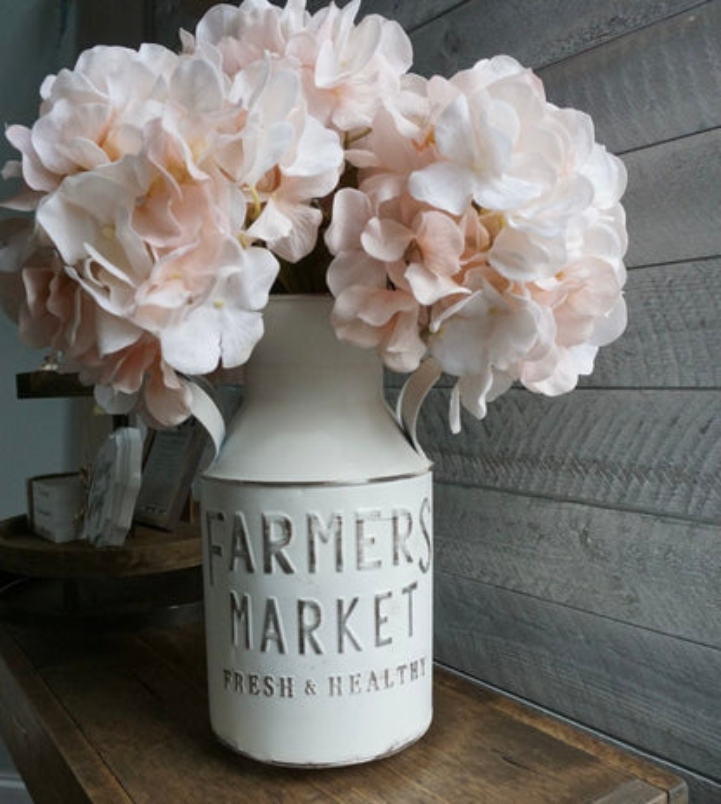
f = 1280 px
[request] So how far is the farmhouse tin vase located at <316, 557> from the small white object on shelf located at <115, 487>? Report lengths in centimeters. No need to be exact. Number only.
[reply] 32
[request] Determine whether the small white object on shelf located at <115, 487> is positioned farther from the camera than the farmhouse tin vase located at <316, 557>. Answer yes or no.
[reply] yes
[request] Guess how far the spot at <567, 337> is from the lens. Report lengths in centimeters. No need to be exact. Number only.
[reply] 70
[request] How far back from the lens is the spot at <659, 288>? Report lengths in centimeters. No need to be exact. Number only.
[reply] 80
